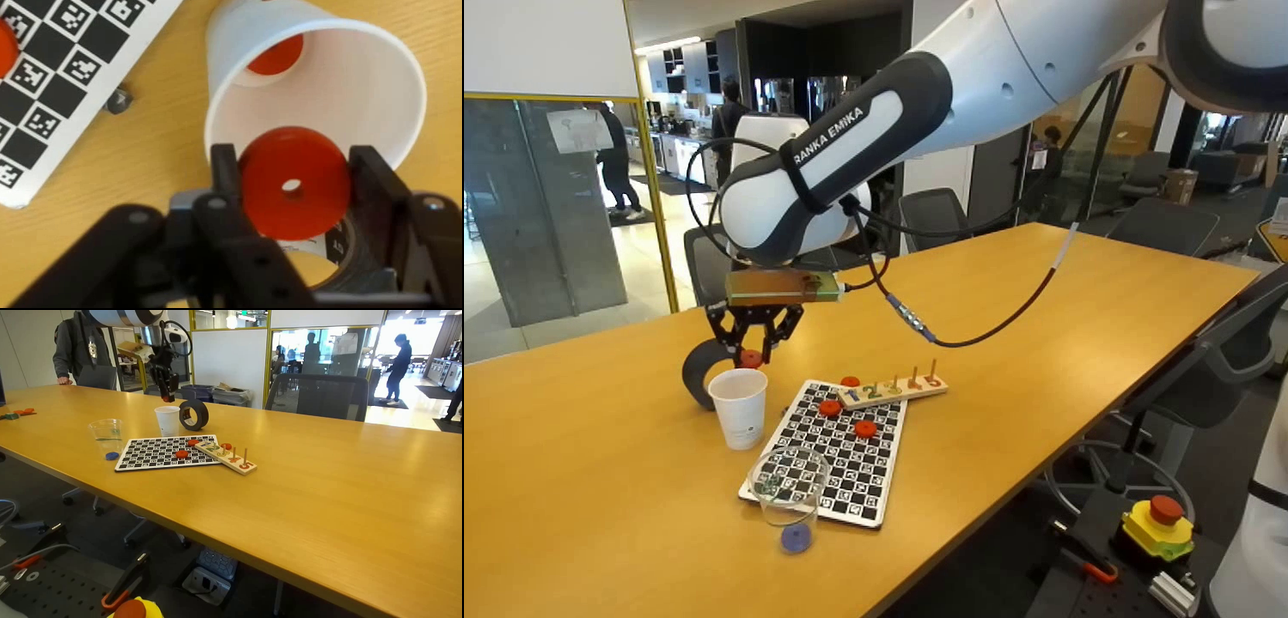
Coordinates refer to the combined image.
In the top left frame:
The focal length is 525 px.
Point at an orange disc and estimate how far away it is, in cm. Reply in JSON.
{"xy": [296, 196], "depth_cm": 16.6}
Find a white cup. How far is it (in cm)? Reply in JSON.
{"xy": [347, 89], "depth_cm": 25.9}
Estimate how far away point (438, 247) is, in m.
0.101
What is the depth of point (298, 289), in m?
0.089
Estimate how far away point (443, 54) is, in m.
0.327
